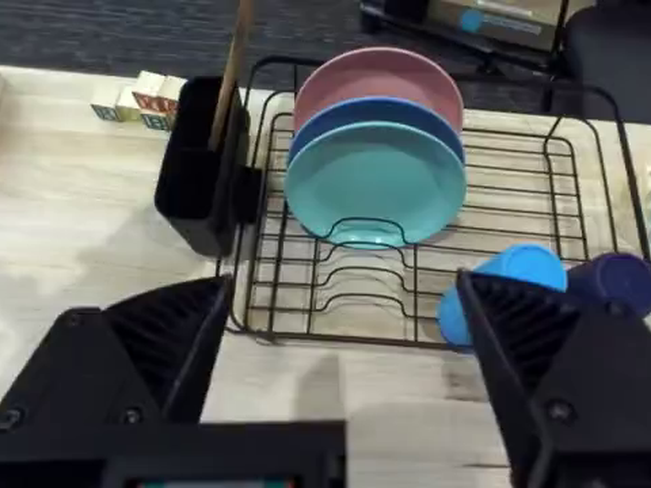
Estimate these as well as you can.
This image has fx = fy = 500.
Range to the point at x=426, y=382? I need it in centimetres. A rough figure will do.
50 centimetres

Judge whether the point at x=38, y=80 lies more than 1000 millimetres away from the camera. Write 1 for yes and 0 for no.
0

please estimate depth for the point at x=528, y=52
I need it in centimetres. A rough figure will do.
175 centimetres

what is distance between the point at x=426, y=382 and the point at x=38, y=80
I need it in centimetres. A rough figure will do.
59 centimetres

